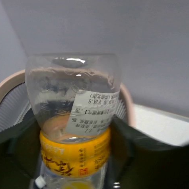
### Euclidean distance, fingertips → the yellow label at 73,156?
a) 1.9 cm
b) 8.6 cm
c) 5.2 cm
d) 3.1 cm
c)

